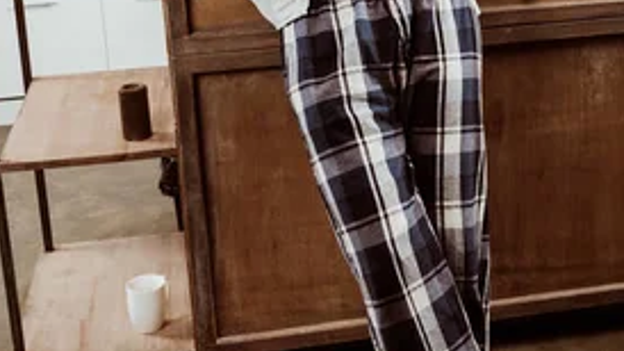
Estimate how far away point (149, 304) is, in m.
2.834
